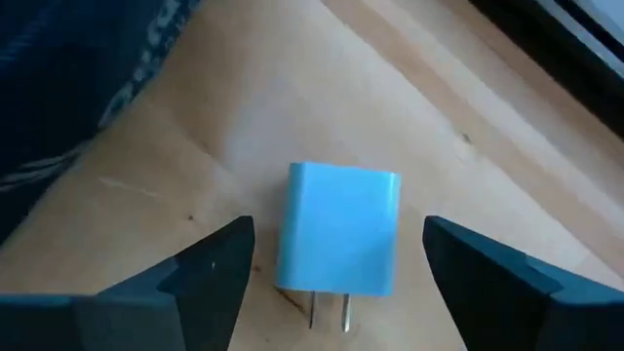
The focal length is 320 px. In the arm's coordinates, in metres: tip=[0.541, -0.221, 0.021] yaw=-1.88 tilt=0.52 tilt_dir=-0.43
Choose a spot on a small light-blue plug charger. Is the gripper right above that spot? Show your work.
Small light-blue plug charger: at (340, 239)
Going straight down, the gripper lands at: (342, 230)
Offset right in the picture ≈ -0.002 m
Offset up in the picture ≈ -0.003 m
Picture right, in the arm's axes = (cos(yaw), sin(yaw)) = (cos(-1.88), sin(-1.88)) = (-0.304, -0.953)
Picture up, in the arm's axes = (-sin(yaw), cos(yaw)) = (0.953, -0.304)
Move = offset right × picture right + offset up × picture up = -0.002 × (-0.304, -0.953) + (-0.003) × (0.953, -0.304) = (-0.002, 0.003) m
Goal = tip + move = (0.541, -0.221) + (-0.002, 0.003) = (0.539, -0.218) m
Length of the move = √((-0.002)² + 0.003²) = 0.004 m
Lined up (within 0.02 m)? 0.004 < 0.02, so yes
